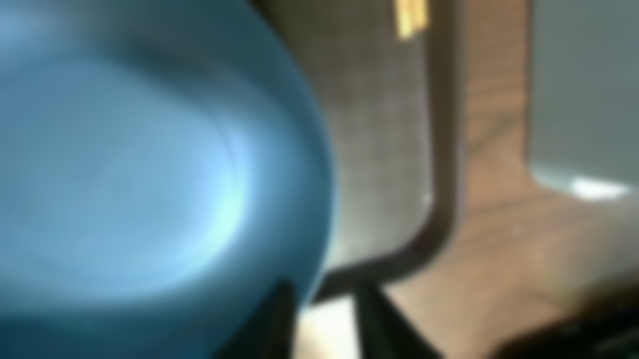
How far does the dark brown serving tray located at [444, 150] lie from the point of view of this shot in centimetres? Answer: 18.8 centimetres
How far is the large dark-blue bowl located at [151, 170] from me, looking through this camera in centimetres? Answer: 15.3 centimetres
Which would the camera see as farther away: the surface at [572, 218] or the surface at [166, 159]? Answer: the surface at [572, 218]
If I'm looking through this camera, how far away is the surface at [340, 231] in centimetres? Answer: 19.5 centimetres
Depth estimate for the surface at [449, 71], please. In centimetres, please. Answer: 17.4 centimetres
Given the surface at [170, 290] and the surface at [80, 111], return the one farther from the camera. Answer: the surface at [170, 290]
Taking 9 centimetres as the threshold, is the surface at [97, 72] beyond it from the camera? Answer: yes
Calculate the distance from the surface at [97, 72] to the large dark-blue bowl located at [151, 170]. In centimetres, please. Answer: 4.6 centimetres
